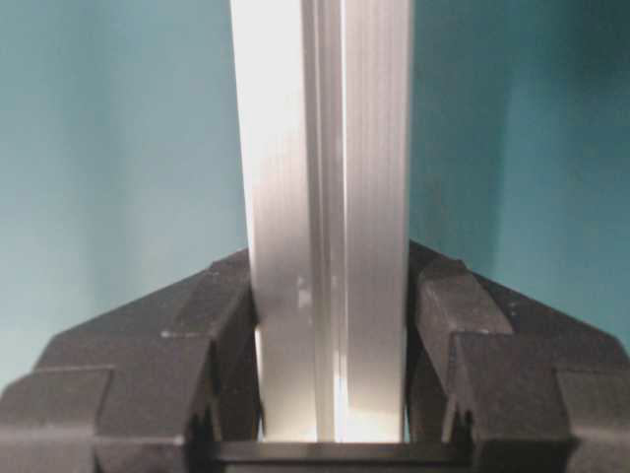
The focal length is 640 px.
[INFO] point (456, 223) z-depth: 9.4 in
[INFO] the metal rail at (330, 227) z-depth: 4.8 in
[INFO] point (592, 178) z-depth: 9.1 in
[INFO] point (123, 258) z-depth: 10.0 in
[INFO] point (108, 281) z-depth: 10.2 in
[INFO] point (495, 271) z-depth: 9.6 in
